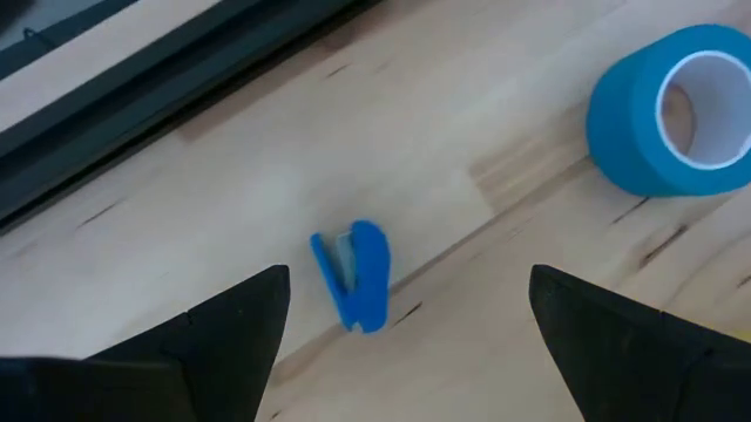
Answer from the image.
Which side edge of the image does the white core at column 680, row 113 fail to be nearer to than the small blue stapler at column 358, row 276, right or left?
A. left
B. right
A
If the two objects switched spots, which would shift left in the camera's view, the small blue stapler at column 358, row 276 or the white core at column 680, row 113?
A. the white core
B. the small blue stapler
A
